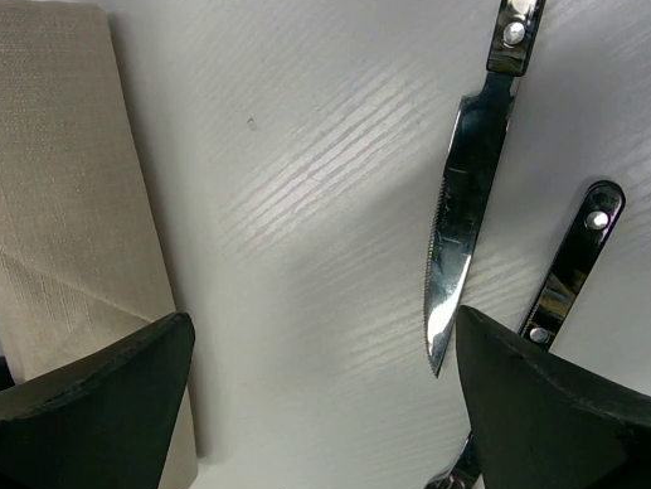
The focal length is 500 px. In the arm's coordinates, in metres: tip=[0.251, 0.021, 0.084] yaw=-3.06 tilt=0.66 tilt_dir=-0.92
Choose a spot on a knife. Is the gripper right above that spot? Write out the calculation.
Knife: pixel (481, 124)
Going straight down, the gripper lands at: (386, 257)
Offset right in the picture ≈ 0.034 m
Offset up in the picture ≈ 0.053 m
Picture right, in the arm's axes = (cos(yaw), sin(yaw)) = (cos(-3.06), sin(-3.06)) = (-0.997, -0.082)
Picture up, in the arm's axes = (-sin(yaw), cos(yaw)) = (0.082, -0.997)
Move = offset right × picture right + offset up × picture up = 0.034 × (-0.997, -0.082) + 0.053 × (0.082, -0.997) = (-0.030, -0.056) m
Target = tip + move = (0.251, 0.021) + (-0.030, -0.056) = (0.221, -0.035) m
Length of the move = √((-0.030)² + (-0.056)²) = 0.064 m
Lined up (within 0.02 m)? 0.064 ≥ 0.02, so no
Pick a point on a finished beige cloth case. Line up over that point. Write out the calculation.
Finished beige cloth case: pixel (39, 172)
Going straight down, the gripper lands at: (386, 257)
Offset right in the picture ≈ -0.123 m
Offset up in the picture ≈ 0.038 m
Picture right, in the arm's axes = (cos(yaw), sin(yaw)) = (cos(-3.06), sin(-3.06)) = (-0.997, -0.082)
Picture up, in the arm's axes = (-sin(yaw), cos(yaw)) = (0.082, -0.997)
Move = offset right × picture right + offset up × picture up = -0.123 × (-0.997, -0.082) + 0.038 × (0.082, -0.997) = (0.126, -0.028) m
Target = tip + move = (0.251, 0.021) + (0.126, -0.028) = (0.377, -0.007) m
Length of the move = √(0.126² + (-0.028)²) = 0.129 m
Lined up already (within 0.02 m)? 0.129 ≥ 0.02, so no
